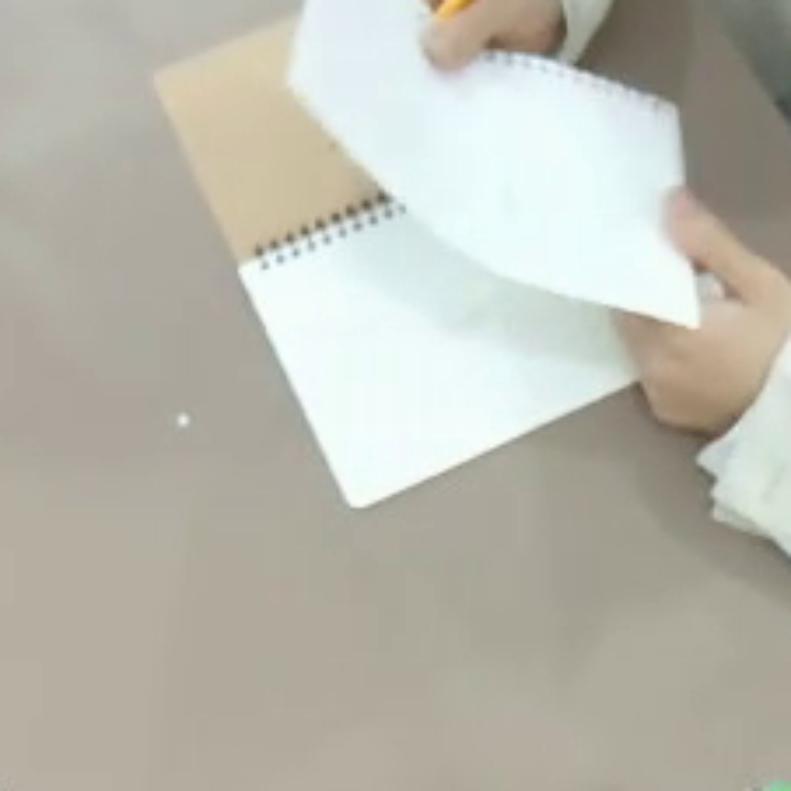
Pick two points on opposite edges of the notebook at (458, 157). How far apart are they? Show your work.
True span ≈ 20.3 cm
Opposite edges: (239, 262), (615, 84)
Span in the image = √((615 − 239)² + (262 − 84)²) = 416 px
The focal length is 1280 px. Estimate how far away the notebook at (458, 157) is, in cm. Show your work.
Distance = focal length × true span / span in the image = 1280 × 20.3 / 416 = 62.5 cm
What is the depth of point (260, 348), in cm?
60.0
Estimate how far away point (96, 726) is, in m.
0.545
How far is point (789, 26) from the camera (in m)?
0.685
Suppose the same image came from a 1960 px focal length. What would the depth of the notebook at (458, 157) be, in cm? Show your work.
Distance = focal length × true span / span in the image = 1960 × 20.3 / 416 = 95.6 cm
